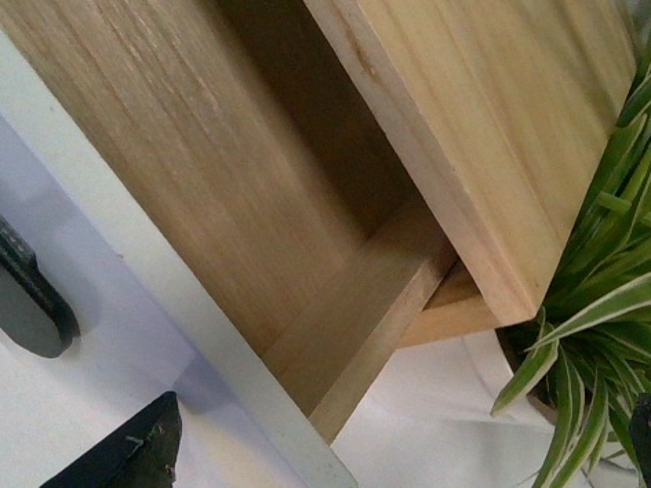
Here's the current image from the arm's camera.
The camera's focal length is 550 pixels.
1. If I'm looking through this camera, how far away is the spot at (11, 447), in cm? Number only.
23.2
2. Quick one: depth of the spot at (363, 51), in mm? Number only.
126
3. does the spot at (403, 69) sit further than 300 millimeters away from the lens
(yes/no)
No
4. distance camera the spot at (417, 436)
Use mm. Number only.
397
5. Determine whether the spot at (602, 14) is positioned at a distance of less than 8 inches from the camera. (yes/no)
No
